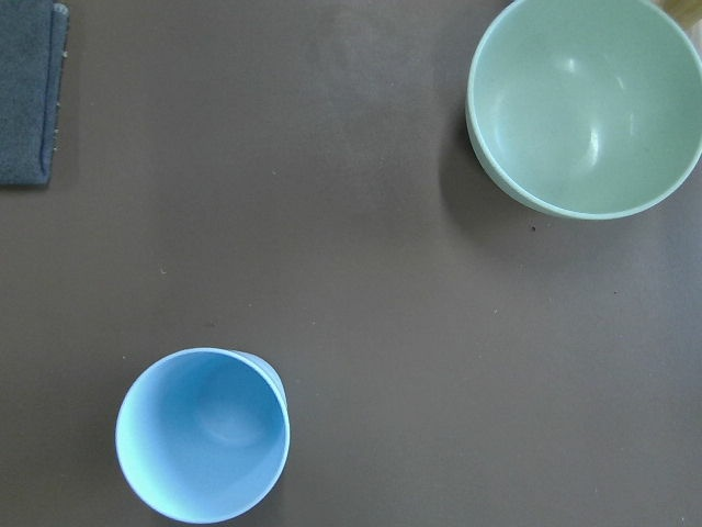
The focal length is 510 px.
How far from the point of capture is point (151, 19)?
328 millimetres

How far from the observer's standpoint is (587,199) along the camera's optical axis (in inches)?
11.97

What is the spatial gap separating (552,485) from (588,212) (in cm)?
16.7

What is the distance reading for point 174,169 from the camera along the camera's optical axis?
320 mm

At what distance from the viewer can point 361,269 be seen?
318 millimetres

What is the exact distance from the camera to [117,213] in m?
0.316

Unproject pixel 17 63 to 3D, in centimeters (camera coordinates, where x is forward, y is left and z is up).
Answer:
(31.1, 20.7, 12.3)

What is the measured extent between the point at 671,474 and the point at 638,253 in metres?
0.139

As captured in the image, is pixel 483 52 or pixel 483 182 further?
pixel 483 182

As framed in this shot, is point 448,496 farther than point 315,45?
No

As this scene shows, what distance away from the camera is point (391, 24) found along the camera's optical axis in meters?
0.333

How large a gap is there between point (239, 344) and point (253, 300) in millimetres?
28

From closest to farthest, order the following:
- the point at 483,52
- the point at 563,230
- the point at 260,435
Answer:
the point at 483,52 < the point at 260,435 < the point at 563,230

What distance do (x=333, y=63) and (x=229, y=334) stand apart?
0.186m

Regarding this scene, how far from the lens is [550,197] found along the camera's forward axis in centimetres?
31.4

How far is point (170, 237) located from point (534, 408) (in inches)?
9.84

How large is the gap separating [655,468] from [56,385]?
371mm

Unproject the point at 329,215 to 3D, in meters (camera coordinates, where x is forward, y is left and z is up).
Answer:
(0.321, 0.014, 0.029)

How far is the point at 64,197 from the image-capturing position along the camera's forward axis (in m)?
0.315

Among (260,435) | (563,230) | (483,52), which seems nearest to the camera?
(483,52)

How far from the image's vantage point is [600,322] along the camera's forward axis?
321 mm

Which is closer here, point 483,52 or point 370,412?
point 483,52

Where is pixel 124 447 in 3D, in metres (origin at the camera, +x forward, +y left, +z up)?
(0.227, 0.102, -0.083)
